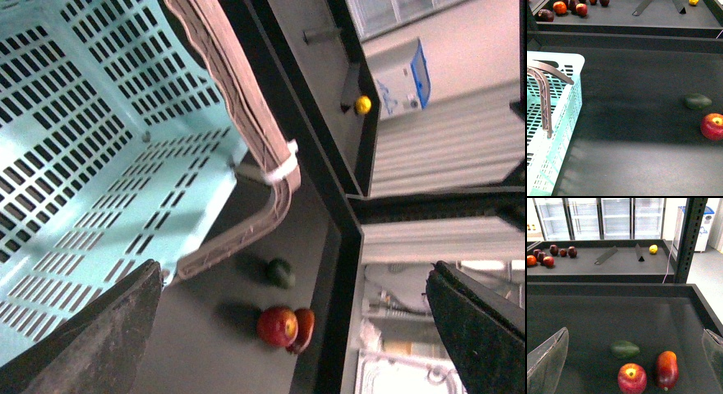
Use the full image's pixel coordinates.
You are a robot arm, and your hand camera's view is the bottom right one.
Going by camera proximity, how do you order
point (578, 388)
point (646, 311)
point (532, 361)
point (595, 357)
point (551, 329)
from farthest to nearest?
1. point (646, 311)
2. point (551, 329)
3. point (595, 357)
4. point (578, 388)
5. point (532, 361)

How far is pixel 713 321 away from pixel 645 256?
0.87m

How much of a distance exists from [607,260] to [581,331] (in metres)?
0.78

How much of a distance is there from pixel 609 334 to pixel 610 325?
0.161ft

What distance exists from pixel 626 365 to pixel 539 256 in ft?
3.83

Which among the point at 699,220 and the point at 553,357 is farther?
the point at 699,220

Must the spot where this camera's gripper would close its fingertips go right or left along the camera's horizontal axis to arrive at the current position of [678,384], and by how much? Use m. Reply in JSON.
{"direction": "right", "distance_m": 0.149}

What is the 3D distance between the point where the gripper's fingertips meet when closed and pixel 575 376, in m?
0.48

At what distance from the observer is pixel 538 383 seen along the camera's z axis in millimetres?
68

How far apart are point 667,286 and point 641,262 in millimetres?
477

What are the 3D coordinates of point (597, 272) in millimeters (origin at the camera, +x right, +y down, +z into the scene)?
(-189, -161, 1115)

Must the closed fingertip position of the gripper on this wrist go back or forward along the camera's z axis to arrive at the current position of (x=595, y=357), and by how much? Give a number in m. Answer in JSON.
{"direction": "forward", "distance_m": 0.446}

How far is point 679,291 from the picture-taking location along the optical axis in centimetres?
83.8

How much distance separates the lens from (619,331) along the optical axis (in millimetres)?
650

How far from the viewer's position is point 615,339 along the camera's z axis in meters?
0.61

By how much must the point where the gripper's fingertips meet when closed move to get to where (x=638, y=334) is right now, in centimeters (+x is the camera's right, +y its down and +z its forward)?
(4.8, 12.7, 54.0)

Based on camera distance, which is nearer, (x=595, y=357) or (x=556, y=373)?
(x=556, y=373)

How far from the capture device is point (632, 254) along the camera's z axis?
1.42m

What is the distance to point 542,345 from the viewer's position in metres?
0.08

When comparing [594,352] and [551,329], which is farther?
[551,329]

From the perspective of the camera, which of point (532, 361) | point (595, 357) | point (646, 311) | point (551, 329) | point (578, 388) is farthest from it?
point (646, 311)

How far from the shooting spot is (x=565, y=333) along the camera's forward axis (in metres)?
0.10

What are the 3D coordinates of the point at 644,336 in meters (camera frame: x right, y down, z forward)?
(0.077, 0.156, 0.630)

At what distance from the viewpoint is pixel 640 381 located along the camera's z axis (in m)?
0.42

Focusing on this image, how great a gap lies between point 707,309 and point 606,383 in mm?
485

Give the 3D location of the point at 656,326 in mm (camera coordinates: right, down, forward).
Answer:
(133, 128, 677)

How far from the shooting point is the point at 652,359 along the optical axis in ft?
1.76
